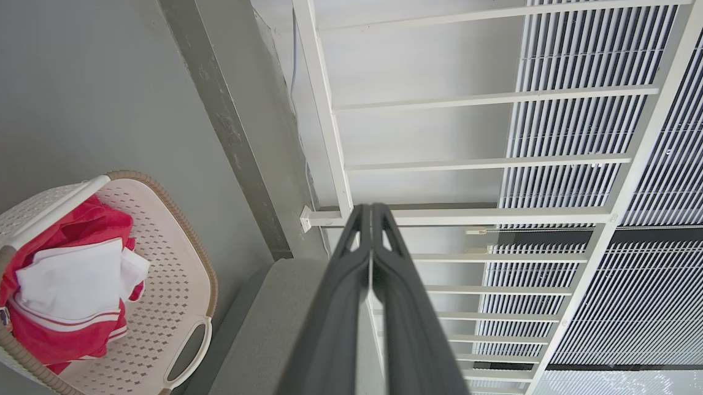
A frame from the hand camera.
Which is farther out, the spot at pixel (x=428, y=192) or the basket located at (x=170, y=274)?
spot at pixel (x=428, y=192)
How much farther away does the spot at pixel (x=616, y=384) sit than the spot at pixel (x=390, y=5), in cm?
61.8
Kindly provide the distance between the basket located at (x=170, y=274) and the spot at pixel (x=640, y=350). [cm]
194.0
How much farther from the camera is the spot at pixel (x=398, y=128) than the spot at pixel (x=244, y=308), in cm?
37.7
